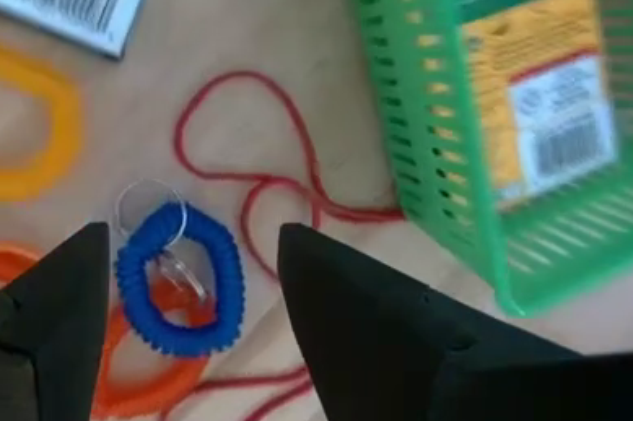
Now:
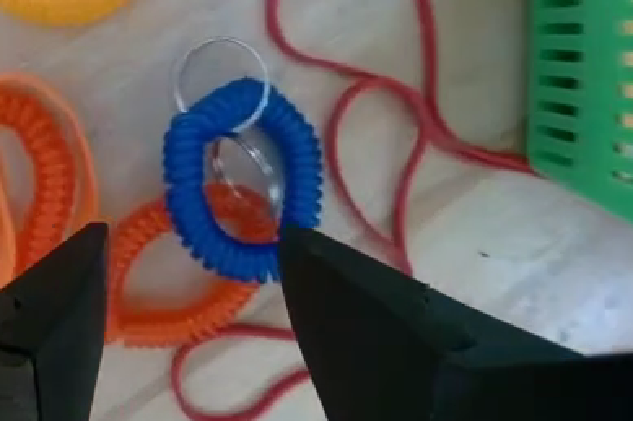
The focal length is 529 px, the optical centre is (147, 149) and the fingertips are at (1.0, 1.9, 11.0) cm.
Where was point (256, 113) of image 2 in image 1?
[181, 228]
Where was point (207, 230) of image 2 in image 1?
[159, 323]
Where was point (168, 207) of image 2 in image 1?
[125, 312]
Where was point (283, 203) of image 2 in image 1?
[215, 291]
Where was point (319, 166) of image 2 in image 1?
[238, 256]
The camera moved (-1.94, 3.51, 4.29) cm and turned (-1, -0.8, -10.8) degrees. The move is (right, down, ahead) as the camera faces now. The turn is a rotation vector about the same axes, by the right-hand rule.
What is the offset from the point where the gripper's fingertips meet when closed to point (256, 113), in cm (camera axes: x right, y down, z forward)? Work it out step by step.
Match in image 1: (181, 228)
Lens distortion: small
Without the rotation = (181, 228) rotated by (1, 0.8, 10.8) degrees = (174, 224)
Parallax in y = 224 - 113 = 111 px
Pixels from centre = 224 - 149 = 75 px
Depth = (focal length * move down - pixels from centre * move ahead) / parallax = (529 * 3.51 - 75 * 4.29) / 111 = (1856.79 - 321.75) / 111 = 1535.04 / 111 = 13.8 cm
Right of the camera = (x - centre x) * depth / focal length = (256 - 147) * 13.8 / 529 = 2.8 cm
Down from the camera = (y - centre y) * depth / focal length = (113 - 149) * 13.8 / 529 = -0.9 cm
Offset = (right, down, depth) - fingertips = (2.8, -0.9, 13.8) - (1.0, 1.9, 11.0) = (1.8, -2.8, 2.8) cm
Between the fingers? no
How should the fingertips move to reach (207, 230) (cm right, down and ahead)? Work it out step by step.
Match in image 1: (159, 323)
Lens distortion: small
Without the rotation = (159, 323) rotated by (1, 0.8, 10.8) degrees = (134, 313)
Parallax in y = 313 - 230 = 83 px
Pixels from centre = 313 - 149 = 164 px
Depth = (focal length * move down - pixels from centre * move ahead) / parallax = (529 * 3.51 - 164 * 4.29) / 83 = (1856.79 - 703.56) / 83 = 1153.23 / 83 = 13.9 cm
Right of the camera = (x - centre x) * depth / focal length = (207 - 147) * 13.9 / 529 = 1.6 cm
Down from the camera = (y - centre y) * depth / focal length = (230 - 149) * 13.9 / 529 = 2.1 cm
Offset = (right, down, depth) - fingertips = (1.6, 2.1, 13.9) - (1.0, 1.9, 11.0) = (0.6, 0.2, 2.9) cm
Between the fingers? no
